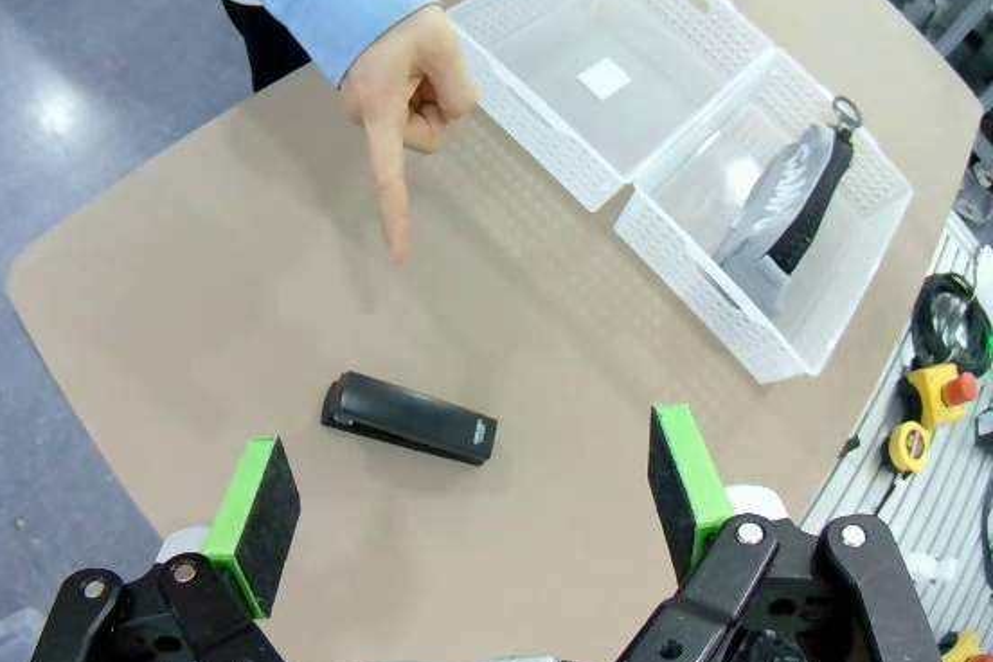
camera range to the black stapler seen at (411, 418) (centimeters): 41.3
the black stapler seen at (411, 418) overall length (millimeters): 117
